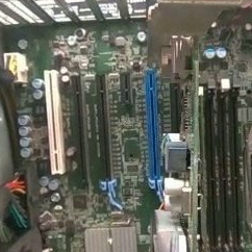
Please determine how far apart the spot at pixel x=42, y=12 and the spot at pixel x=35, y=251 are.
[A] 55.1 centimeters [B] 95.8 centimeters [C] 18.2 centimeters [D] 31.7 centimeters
C

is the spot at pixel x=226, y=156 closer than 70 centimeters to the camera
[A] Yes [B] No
A

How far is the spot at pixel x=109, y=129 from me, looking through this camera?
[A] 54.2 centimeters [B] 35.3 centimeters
B

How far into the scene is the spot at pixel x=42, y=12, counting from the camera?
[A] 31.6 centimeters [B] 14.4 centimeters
A

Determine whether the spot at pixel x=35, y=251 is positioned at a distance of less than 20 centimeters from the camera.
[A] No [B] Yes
A

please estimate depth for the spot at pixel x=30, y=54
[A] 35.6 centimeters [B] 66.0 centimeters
A

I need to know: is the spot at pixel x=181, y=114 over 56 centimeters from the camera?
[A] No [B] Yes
A

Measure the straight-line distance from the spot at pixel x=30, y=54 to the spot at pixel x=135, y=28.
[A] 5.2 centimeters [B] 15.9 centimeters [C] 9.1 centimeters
C

